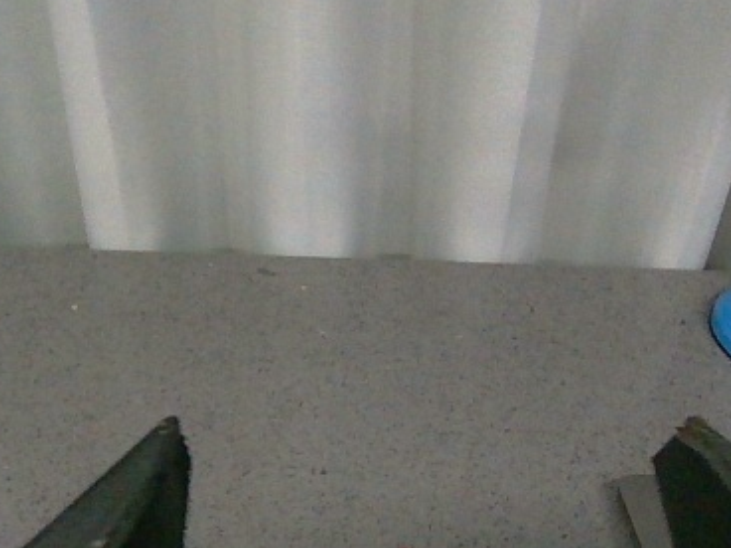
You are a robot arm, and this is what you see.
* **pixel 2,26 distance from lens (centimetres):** 56
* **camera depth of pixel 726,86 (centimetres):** 56
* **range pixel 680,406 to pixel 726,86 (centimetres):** 23
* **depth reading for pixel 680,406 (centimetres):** 50
